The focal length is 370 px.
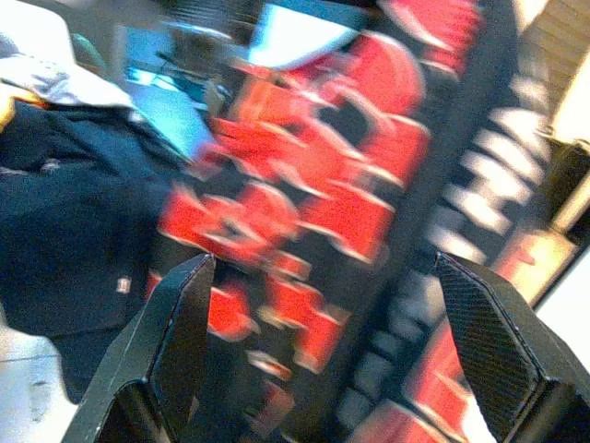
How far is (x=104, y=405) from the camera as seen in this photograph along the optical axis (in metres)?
0.06

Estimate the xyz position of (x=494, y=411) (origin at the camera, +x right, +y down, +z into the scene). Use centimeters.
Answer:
(4.2, 4.2, 7.9)

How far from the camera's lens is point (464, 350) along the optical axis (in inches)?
3.72

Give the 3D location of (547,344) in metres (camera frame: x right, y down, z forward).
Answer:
(0.049, 0.025, 0.073)

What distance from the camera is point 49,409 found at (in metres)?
0.84

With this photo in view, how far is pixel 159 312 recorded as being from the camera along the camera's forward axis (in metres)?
0.08

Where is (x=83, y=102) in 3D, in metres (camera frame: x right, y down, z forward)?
(-0.263, -0.139, 0.461)

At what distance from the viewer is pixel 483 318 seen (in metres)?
0.09

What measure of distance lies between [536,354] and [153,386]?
0.07 m

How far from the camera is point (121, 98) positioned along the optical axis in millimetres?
489

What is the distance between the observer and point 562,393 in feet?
0.22

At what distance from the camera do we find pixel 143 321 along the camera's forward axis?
0.259ft

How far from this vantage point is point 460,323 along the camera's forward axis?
0.10m

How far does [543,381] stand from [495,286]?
0.99 inches
